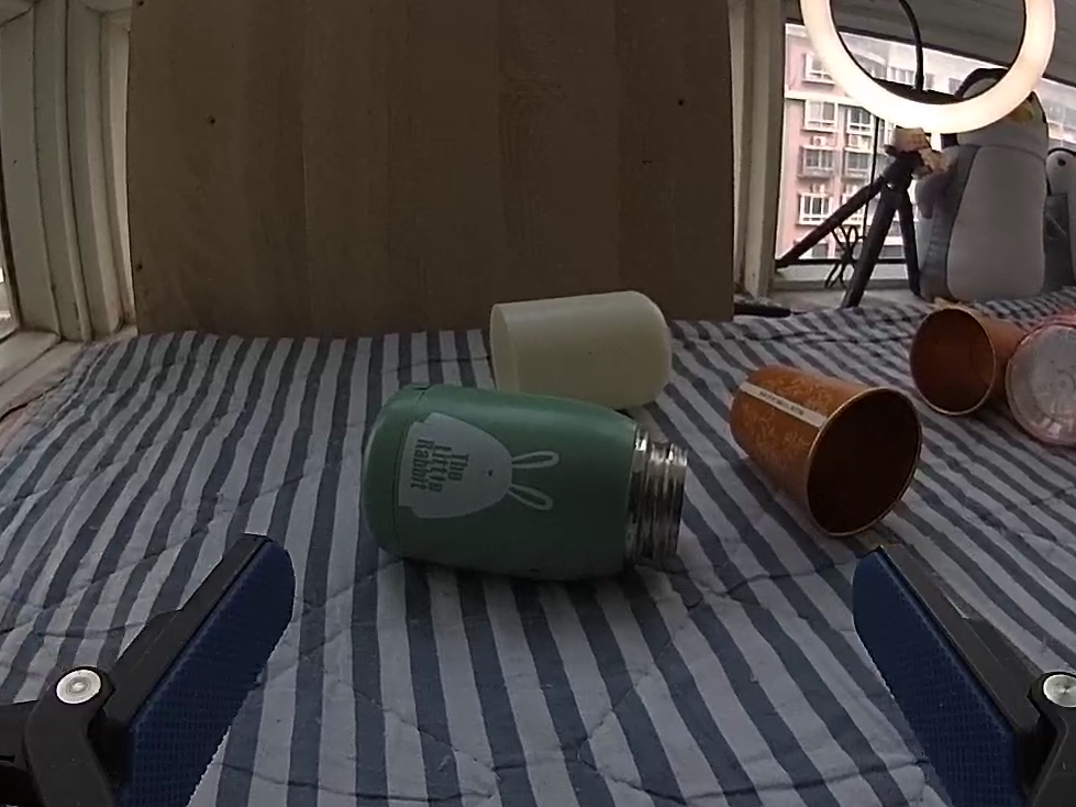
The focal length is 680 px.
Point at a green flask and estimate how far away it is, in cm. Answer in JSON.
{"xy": [531, 486], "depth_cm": 24.2}
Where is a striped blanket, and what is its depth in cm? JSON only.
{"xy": [666, 794], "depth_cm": 16.6}
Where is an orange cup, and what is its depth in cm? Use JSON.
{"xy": [812, 442], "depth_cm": 27.6}
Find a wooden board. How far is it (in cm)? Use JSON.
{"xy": [409, 109], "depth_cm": 52.8}
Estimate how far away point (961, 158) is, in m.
0.674
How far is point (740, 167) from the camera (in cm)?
67.7
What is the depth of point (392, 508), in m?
0.249
